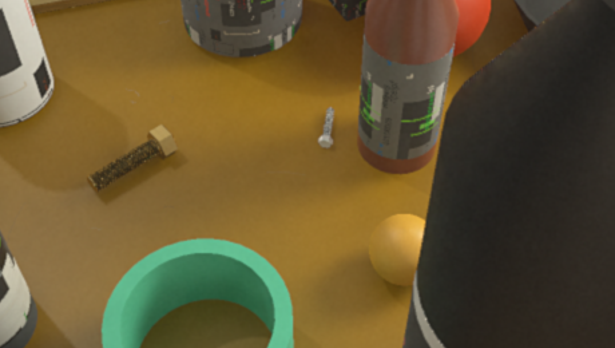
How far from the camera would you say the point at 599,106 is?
0.21m

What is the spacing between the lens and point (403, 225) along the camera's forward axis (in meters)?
0.47

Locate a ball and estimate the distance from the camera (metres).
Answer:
[397, 248], 0.462 metres

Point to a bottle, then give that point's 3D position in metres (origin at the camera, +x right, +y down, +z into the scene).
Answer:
[407, 51], at (0.054, -0.066, 0.454)

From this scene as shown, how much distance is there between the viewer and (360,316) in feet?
1.57

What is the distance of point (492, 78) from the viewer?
0.24 meters

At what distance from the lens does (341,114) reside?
570mm

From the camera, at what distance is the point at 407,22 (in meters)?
0.44

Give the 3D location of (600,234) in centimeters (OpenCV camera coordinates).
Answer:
(7.6, 1.6, 21.9)

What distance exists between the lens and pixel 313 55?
60.5cm

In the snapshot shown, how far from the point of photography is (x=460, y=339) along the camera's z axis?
0.28 metres
